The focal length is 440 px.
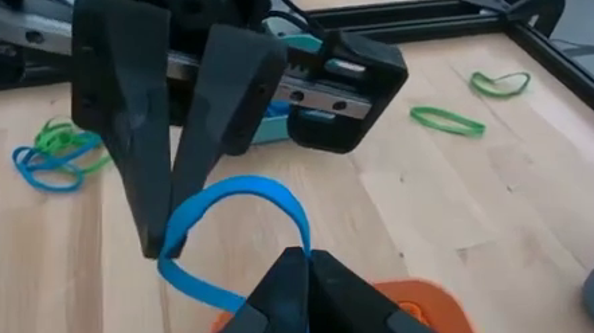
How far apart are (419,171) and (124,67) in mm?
339

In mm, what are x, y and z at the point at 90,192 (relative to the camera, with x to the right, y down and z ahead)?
(-184, 23, 375)

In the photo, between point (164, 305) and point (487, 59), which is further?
point (487, 59)

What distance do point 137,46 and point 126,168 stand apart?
0.039m

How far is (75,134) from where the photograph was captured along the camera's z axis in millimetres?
418

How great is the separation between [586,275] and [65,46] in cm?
39.7

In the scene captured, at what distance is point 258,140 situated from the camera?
1.401ft

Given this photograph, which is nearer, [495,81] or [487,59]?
[495,81]

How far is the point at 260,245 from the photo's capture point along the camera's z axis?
352 mm

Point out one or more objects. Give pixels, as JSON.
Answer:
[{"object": "band", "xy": [304, 222]}]

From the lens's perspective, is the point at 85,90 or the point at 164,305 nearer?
the point at 85,90

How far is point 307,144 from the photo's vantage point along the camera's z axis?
0.212 metres

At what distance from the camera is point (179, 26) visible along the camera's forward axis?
163mm

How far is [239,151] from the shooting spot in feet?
0.606

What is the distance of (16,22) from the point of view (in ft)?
0.476

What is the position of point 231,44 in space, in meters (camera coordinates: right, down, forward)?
(-0.022, -0.041, 0.148)

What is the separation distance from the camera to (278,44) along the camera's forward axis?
0.155m

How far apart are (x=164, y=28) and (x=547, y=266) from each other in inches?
13.86
